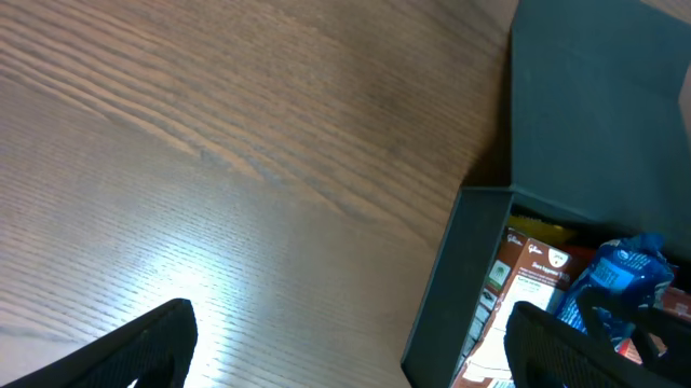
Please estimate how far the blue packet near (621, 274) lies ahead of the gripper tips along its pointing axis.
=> Approx. 4.6 inches.
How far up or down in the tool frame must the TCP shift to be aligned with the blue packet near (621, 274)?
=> 3.2 inches down.
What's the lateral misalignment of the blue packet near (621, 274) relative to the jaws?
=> 7.3 inches right.
